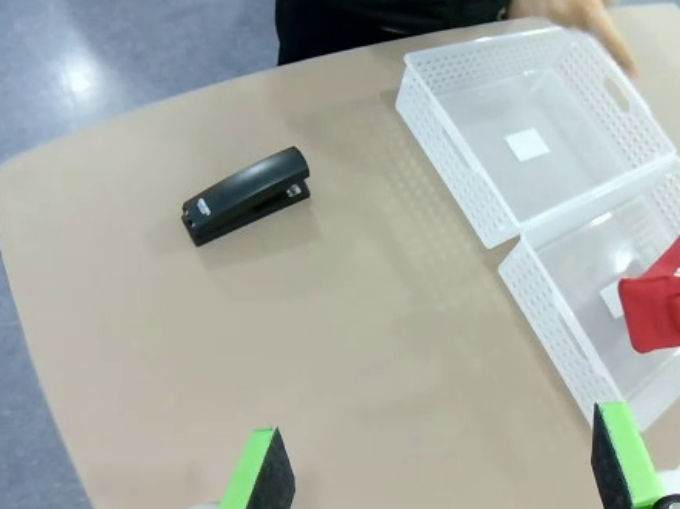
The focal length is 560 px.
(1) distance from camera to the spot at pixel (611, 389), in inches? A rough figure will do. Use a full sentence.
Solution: The depth of the spot at pixel (611, 389) is 17 in.
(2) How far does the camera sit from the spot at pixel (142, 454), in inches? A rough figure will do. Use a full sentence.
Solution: The camera is separated from the spot at pixel (142, 454) by 16 in.
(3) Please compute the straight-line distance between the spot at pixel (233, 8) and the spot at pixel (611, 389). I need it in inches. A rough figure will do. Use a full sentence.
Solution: The direct distance between the spot at pixel (233, 8) and the spot at pixel (611, 389) works out to 72 in.
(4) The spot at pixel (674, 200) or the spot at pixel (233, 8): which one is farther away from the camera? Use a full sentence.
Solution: In this photo, of the spot at pixel (674, 200) and the spot at pixel (233, 8), the more distant one is the spot at pixel (233, 8).
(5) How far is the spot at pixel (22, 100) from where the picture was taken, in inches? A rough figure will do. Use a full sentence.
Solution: In camera coordinates, the spot at pixel (22, 100) has a depth of 60 in.
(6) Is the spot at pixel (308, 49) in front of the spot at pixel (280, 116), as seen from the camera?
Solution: No
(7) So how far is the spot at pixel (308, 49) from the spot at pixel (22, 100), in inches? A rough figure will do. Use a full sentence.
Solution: distance from the spot at pixel (308, 49) to the spot at pixel (22, 100) is roughly 46 in
